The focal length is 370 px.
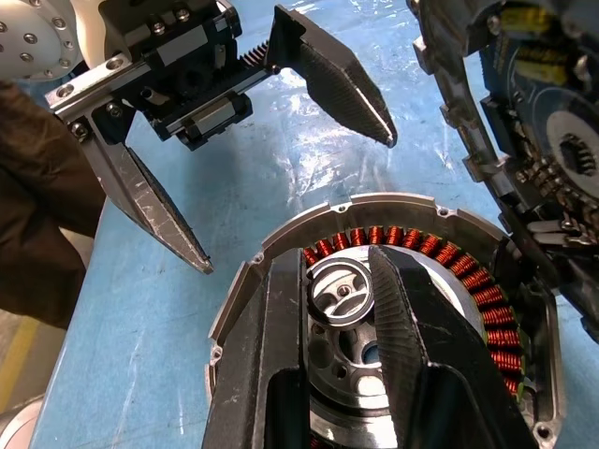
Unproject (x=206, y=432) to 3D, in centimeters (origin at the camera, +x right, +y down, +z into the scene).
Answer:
(-1.4, 3.1, 5.6)

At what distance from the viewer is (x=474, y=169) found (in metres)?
0.103

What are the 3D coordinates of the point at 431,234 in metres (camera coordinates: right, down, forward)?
(0.047, 0.002, 0.128)

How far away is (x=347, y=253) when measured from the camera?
133 millimetres

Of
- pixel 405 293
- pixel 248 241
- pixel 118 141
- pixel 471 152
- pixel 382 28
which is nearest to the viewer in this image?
pixel 405 293

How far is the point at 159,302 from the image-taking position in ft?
0.561

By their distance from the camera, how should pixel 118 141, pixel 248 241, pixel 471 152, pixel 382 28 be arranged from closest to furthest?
pixel 471 152 → pixel 118 141 → pixel 248 241 → pixel 382 28

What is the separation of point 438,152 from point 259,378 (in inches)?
6.21

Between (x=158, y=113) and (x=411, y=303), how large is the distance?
0.130 meters

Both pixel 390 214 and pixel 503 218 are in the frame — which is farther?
pixel 390 214

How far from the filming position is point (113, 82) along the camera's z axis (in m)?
0.131

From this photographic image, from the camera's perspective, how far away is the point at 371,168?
0.620 ft

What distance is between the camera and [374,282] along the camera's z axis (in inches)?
3.99

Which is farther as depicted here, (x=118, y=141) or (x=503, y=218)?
(x=118, y=141)

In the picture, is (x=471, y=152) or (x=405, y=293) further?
(x=471, y=152)

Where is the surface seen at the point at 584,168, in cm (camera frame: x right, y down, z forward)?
(4.9, -1.0, 6.2)

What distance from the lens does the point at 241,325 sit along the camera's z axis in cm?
7.1

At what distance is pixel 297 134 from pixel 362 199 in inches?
4.10

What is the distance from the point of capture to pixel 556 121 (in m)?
0.063

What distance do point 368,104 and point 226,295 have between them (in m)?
0.098

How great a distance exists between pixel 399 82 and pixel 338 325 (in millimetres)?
176

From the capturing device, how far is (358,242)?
0.441ft

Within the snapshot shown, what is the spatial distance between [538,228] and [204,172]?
0.589 ft
